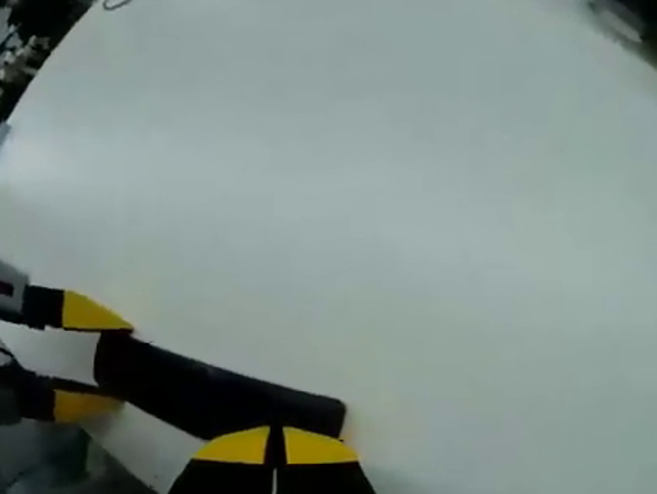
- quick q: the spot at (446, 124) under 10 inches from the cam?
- yep
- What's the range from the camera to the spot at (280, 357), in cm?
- 14.1 centimetres
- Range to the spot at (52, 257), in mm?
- 204 millimetres
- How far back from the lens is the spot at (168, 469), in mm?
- 131 millimetres
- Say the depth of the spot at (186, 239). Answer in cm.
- 17.2 centimetres
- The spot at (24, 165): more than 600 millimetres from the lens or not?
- nope
